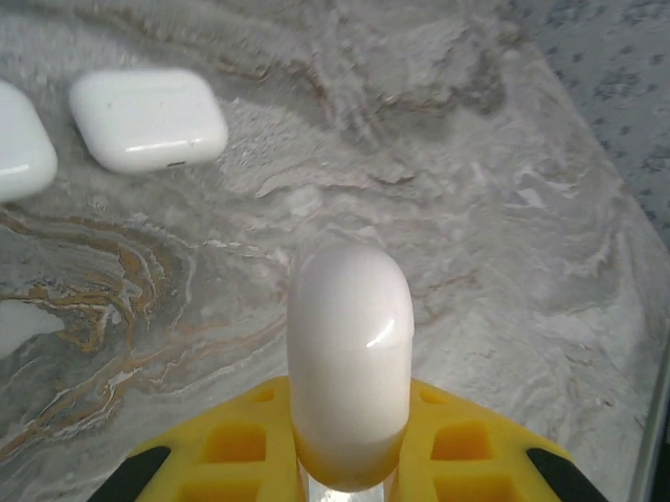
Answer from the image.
range the spot at pixel column 619, row 287 to the white charging case at column 351, row 356:
428 mm
the spot at pixel column 315, row 282 depth:
67 mm
depth at the spot at pixel column 443, row 25:
385 mm
the spot at pixel column 318, row 372 to the spot at pixel column 362, row 93 straight line:
255 mm
